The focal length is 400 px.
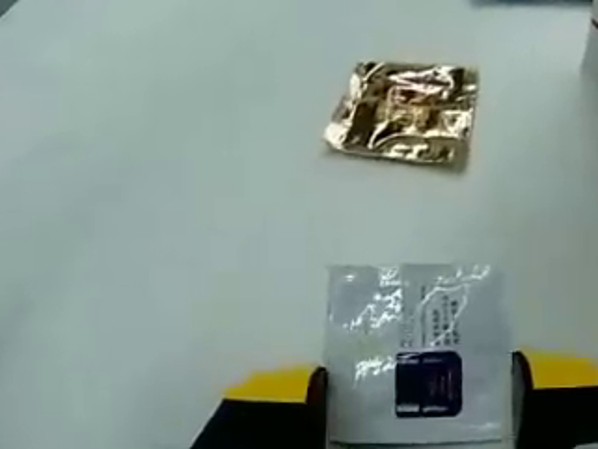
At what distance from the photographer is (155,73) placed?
0.247 m

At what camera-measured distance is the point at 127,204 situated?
0.643 feet

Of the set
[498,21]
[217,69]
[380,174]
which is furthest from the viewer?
[217,69]

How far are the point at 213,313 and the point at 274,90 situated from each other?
0.391ft

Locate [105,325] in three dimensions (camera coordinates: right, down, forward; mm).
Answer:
(-94, 48, 166)

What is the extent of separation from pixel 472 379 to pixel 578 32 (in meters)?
0.205

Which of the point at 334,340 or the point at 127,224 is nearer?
the point at 334,340

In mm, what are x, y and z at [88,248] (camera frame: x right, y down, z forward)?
(-115, 16, 190)

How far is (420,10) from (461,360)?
0.658ft

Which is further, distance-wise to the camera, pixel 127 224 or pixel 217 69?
pixel 217 69

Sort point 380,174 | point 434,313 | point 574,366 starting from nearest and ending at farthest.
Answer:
point 574,366 → point 434,313 → point 380,174

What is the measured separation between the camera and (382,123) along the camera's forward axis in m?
0.172

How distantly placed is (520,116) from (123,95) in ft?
0.811

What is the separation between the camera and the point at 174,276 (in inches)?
6.59

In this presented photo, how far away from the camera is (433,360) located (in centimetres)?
12.2

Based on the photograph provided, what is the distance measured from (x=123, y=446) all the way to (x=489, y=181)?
0.634 ft

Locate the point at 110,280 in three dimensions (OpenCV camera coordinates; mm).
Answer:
(-94, 29, 177)

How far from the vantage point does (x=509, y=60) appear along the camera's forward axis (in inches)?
6.75

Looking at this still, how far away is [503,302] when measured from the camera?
0.123 metres

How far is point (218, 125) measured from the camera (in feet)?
0.664

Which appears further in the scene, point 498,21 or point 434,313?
point 498,21

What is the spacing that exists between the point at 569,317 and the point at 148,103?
0.824ft

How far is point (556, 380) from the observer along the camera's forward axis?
3.13 inches
